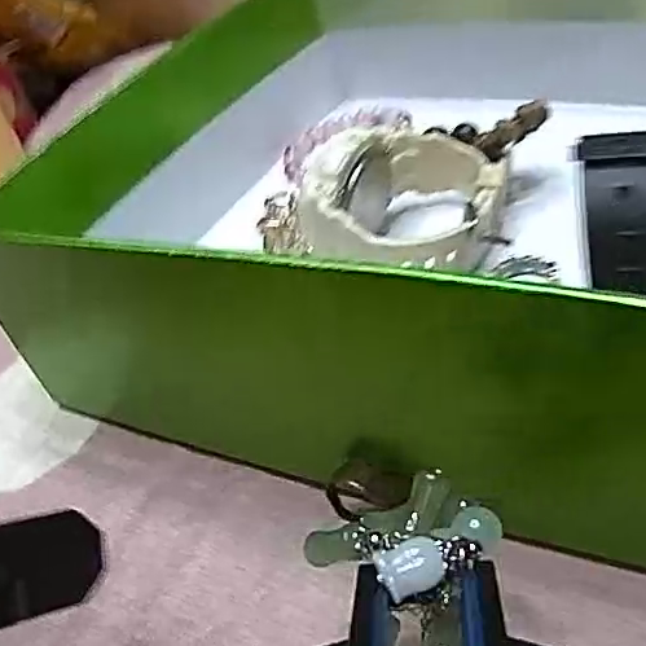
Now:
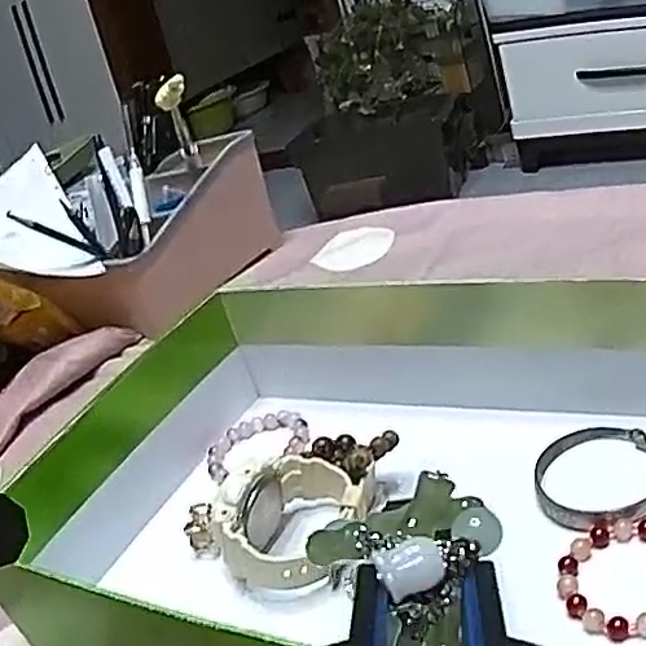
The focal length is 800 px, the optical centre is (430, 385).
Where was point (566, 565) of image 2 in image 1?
out of view
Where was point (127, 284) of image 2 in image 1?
out of view
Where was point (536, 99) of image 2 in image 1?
out of view
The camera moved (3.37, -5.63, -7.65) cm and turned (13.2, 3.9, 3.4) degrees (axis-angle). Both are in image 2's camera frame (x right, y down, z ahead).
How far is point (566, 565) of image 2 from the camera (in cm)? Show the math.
In image 1: out of view, so can't triangulate
Depth by eye ≈ 29.0 cm
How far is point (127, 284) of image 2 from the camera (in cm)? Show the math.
In image 1: out of view, so can't triangulate
Depth by eye ≈ 54.4 cm
